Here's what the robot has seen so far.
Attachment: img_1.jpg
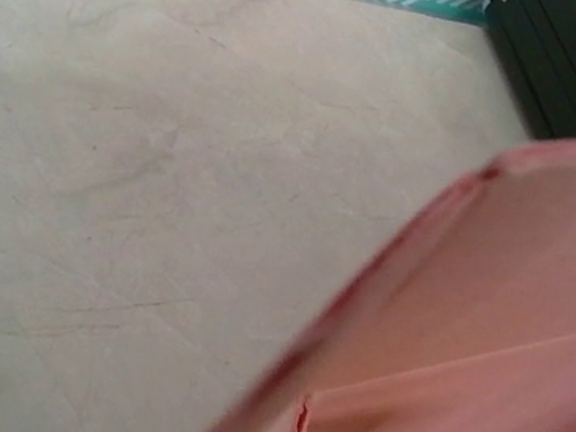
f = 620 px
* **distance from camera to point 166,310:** 0.218 m.
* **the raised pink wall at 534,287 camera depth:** 0.077 m.
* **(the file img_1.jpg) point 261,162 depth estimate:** 0.276 m.
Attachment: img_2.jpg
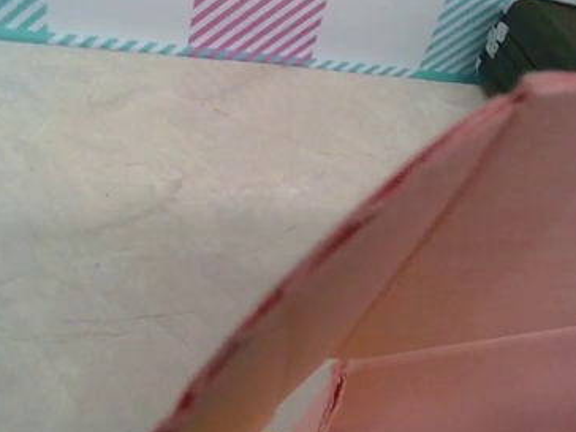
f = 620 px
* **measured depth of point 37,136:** 0.296 m.
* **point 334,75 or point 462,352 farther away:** Point 334,75.
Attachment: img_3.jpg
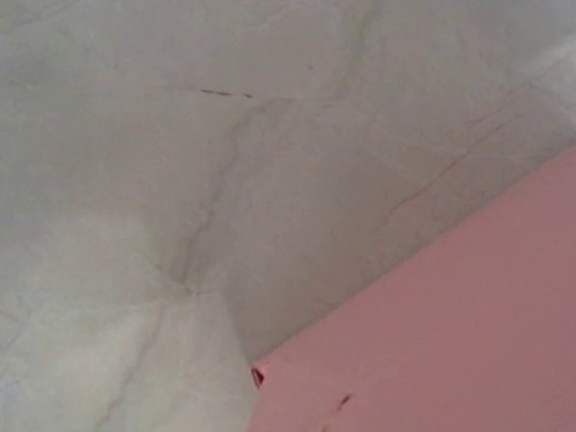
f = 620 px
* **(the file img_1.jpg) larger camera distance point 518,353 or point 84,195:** Point 84,195.
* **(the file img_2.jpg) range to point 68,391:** 0.205 m.
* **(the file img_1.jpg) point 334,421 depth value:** 0.096 m.
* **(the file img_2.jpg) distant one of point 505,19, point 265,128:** Point 505,19.
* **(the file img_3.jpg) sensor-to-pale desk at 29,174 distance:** 0.203 m.
